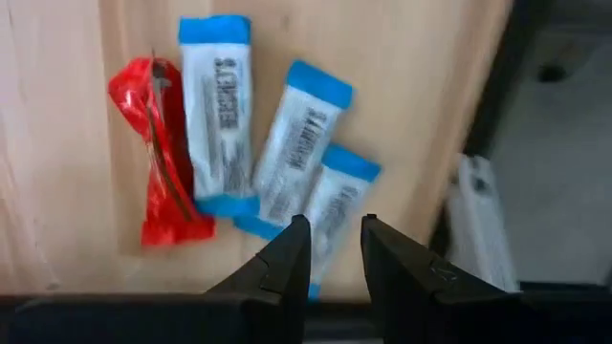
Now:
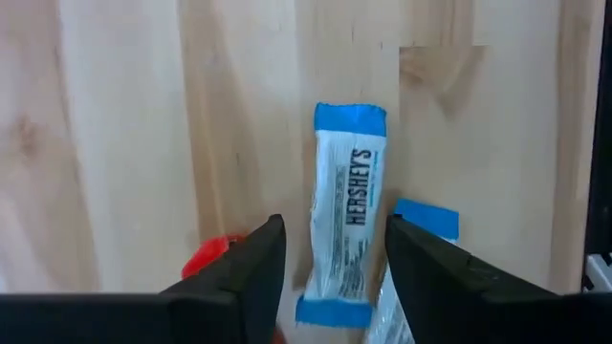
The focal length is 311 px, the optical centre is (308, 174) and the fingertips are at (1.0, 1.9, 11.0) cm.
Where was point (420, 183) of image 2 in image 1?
[319, 51]
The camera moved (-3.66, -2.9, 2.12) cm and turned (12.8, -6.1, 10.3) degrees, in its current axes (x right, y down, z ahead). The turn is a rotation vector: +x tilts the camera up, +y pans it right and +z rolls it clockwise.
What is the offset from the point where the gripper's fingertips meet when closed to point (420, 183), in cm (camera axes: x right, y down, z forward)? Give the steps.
Match in image 1: (319, 51)
Lens distortion: small
With the camera's turn undone = (319, 51) rotated by (-12.8, 6.1, -10.3) degrees = (336, 122)
Parallax in x = 336 - 420 = -84 px
Pixels from centre = 336 - 308 = 28 px
Depth = (focal length * move right - pixels from centre * move ahead) / parallax = (311 * (-3.66) - 28 * 2.12) / (-84) = (-1138.26 - 59.36) / (-84) = -1197.62 / (-84) = 14.3 cm
Right of the camera = (x - centre x) * depth / focal length = (420 - 308) * 14.3 / 311 = 5.1 cm
Down from the camera = (y - centre y) * depth / focal length = (183 - 174) * 14.3 / 311 = 0.4 cm
Offset = (right, down, depth) - fingertips = (5.1, 0.4, 14.3) - (1.0, 1.9, 11.0) = (4.1, -1.5, 3.3) cm
Between the fingers? no
